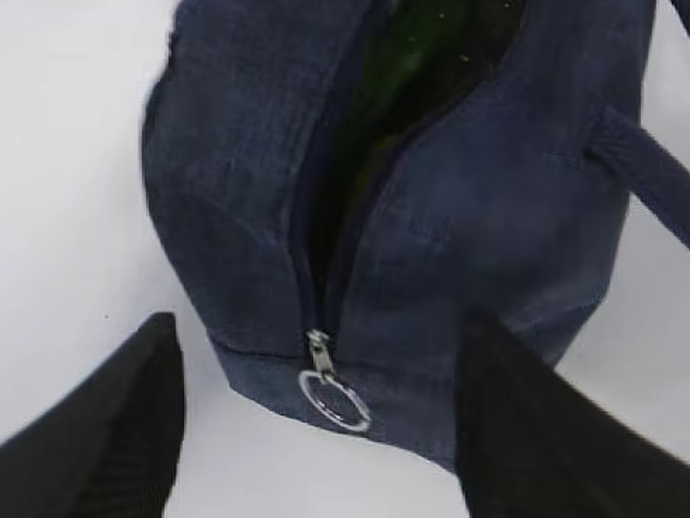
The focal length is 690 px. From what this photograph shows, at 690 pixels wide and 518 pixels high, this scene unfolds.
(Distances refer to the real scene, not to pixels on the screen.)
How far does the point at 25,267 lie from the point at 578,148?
33.7 centimetres

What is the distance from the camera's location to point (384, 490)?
311 millimetres

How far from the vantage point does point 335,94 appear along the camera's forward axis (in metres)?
0.191

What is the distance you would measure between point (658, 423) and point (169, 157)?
0.781 feet

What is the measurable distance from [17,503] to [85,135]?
1.394 ft

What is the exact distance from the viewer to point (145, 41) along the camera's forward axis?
494 millimetres

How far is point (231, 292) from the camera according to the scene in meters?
0.219

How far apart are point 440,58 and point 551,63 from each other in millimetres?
126

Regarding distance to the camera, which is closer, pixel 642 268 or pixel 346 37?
pixel 346 37

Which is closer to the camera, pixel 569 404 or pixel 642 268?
pixel 569 404

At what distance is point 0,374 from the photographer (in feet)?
1.218

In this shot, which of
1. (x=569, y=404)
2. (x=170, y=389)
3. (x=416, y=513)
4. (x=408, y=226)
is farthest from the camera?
(x=416, y=513)

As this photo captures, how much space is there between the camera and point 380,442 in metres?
0.313

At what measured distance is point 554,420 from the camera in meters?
0.085

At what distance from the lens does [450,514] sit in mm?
302

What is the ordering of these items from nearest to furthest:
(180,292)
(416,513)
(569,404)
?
(569,404) < (416,513) < (180,292)

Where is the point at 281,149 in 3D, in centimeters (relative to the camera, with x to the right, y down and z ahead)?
(-1.7, -3.0, 18.4)

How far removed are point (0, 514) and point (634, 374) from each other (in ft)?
0.989

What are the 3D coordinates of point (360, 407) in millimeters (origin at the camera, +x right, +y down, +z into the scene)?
(6, 55, 262)

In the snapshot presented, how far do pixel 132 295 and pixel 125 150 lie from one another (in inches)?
4.30

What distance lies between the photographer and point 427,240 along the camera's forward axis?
18.1 cm

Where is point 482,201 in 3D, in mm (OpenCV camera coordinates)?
(36, -15, 179)

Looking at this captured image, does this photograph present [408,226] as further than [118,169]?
No
